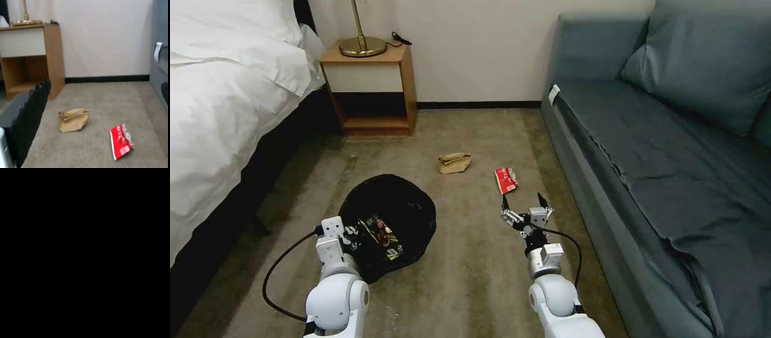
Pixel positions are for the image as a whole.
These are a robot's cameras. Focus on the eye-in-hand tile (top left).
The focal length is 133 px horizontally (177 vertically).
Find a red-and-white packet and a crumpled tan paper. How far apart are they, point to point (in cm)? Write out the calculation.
Red-and-white packet: pixel (121, 141), depth ≈ 59.9 cm
Crumpled tan paper: pixel (73, 119), depth ≈ 74.7 cm
Offset across the image ≈ 24.4 cm
Depth offset = 74.7 - 59.9 = 14.8 cm
Distance = √(offset across the image² + depth offset²) = √(24.4² + 14.8²) = 28.5 cm
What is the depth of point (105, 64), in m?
1.285
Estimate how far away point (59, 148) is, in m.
0.627
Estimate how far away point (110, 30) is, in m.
1.207
